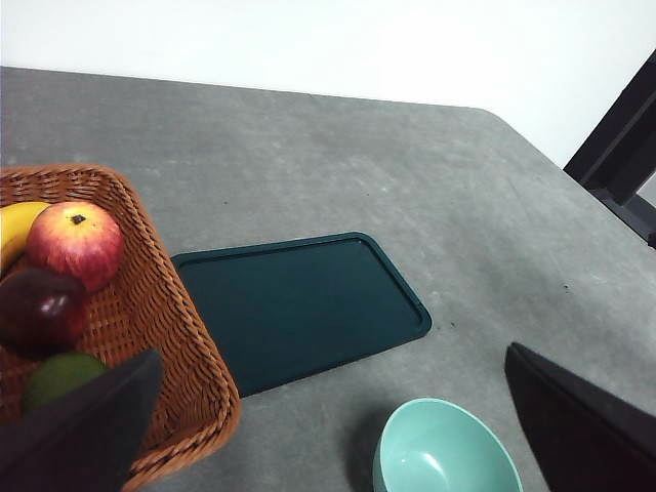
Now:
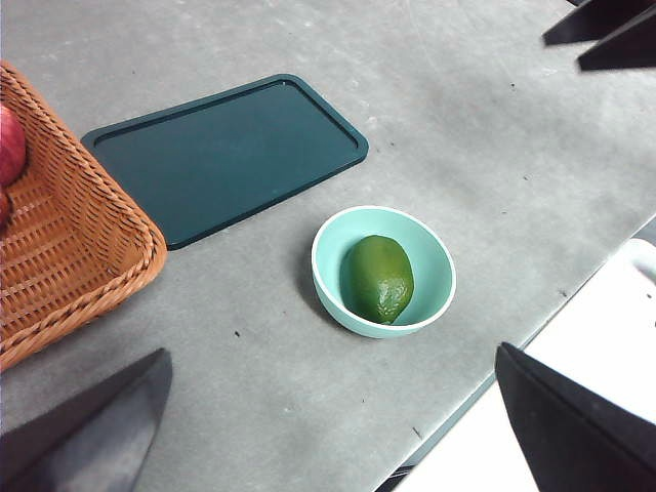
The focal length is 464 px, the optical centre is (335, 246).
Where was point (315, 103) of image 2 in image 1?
[384, 267]
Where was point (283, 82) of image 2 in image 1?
[359, 240]
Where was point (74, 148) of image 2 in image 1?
[171, 279]
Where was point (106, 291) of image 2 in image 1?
[173, 454]
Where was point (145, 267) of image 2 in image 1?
[217, 431]
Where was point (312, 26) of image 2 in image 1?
[387, 191]
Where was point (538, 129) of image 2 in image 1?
[590, 339]
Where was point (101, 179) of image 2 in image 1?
[191, 319]
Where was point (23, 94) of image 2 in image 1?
[134, 214]
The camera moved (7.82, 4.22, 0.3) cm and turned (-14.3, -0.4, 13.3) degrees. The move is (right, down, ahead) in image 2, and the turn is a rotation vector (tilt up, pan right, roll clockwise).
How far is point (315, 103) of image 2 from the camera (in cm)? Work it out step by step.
Same point in image 1: (384, 267)
Lens distortion: small
Corrected for the turn = (384, 267) rotated by (14.3, 0.4, -13.3) degrees = (378, 138)
Parallax in x = 378 - 315 = 63 px
Pixels from centre = 378 - 335 = 43 px
Depth = (focal length * move right - pixels from centre * move ahead) / parallax = (464 * 7.82 - 43 * 0.3) / 63 = (3628.48 - 12.9) / 63 = 3615.58 / 63 = 57.4 cm
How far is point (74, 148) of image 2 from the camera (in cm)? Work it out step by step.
Same point in image 1: (171, 279)
Lens distortion: small
Corrected for the turn = (171, 279) rotated by (14.3, 0.4, -13.3) degrees = (173, 200)
Parallax in x = 173 - 74 = 99 px
Pixels from centre = 173 - 335 = -162 px
Depth = (focal length * move right - pixels from centre * move ahead) / parallax = (464 * 7.82 - (-162) * 0.3) / 99 = (3628.48 - (-48.6)) / 99 = 3677.08 / 99 = 37.1 cm
